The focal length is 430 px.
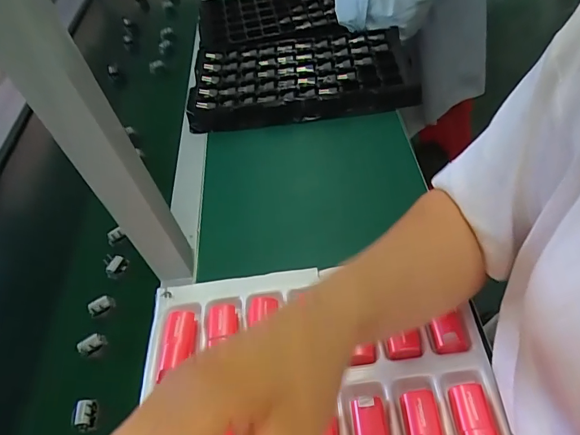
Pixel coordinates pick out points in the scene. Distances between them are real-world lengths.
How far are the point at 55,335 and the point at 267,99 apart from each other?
1.953 feet

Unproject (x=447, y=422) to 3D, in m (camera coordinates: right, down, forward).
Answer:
(0.133, 0.172, 0.351)

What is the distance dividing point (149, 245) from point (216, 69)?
0.41 meters

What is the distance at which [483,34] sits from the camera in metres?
0.92

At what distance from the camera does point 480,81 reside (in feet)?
3.21

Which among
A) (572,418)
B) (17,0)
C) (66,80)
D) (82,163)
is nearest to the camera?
(572,418)

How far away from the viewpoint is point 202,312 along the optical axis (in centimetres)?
46.5

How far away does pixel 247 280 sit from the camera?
0.47 m

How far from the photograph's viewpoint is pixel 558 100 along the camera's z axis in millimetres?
238

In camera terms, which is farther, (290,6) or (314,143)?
(290,6)

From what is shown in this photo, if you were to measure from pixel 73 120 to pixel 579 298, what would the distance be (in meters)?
0.36

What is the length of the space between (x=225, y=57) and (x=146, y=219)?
45.8 centimetres

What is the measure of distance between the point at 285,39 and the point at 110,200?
20.80 inches

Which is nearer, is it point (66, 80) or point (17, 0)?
point (17, 0)

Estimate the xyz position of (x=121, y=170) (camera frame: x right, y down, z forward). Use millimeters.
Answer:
(-146, -41, 387)

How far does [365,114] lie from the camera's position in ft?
2.09

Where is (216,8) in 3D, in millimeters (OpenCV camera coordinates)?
(-144, -414, 867)

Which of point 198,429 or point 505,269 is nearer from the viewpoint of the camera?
point 198,429

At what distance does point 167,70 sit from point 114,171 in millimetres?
512

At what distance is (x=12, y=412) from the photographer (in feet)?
2.69

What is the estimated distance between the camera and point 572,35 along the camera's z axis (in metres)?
0.23

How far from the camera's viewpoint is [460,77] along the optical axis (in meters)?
0.92

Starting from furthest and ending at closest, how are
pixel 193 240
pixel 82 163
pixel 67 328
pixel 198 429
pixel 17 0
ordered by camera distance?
pixel 67 328 > pixel 193 240 > pixel 82 163 > pixel 17 0 > pixel 198 429
